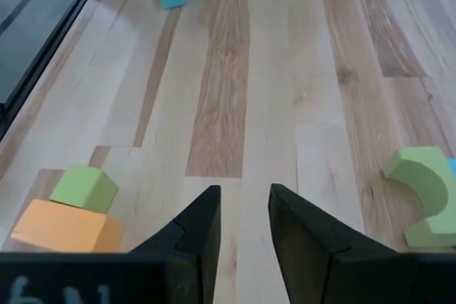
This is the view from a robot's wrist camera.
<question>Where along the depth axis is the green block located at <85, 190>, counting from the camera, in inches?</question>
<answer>7.8in</answer>
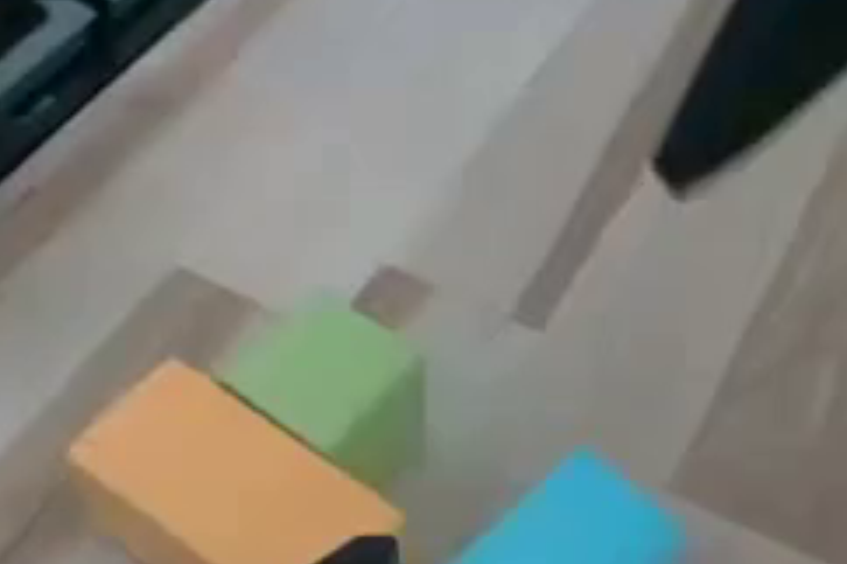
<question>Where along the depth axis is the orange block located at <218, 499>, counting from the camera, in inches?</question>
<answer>8.3in</answer>
